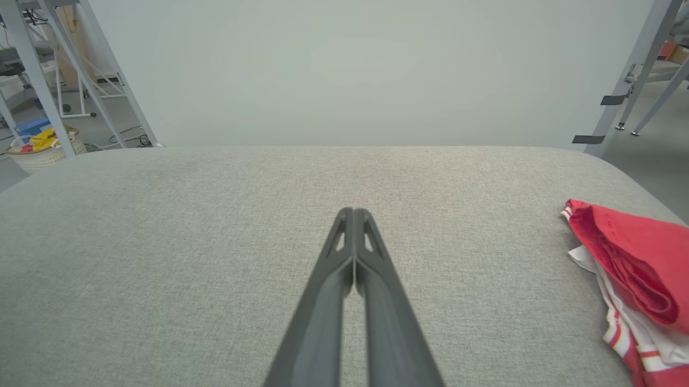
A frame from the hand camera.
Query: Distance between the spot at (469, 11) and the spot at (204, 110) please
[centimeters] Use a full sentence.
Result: The distance separating the spot at (469, 11) and the spot at (204, 110) is roughly 67.6 cm.
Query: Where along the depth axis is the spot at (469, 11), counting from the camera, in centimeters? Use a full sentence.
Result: In camera coordinates, the spot at (469, 11) has a depth of 50.1 cm.
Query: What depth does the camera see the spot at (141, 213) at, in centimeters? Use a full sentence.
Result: In this image, the depth of the spot at (141, 213) is roughly 35.0 cm.
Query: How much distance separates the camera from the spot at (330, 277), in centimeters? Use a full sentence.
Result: The z-distance from the camera to the spot at (330, 277) is 7.4 cm.
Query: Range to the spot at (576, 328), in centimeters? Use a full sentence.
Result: The spot at (576, 328) sits 20.9 cm from the camera.
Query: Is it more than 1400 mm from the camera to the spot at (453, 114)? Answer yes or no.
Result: No.
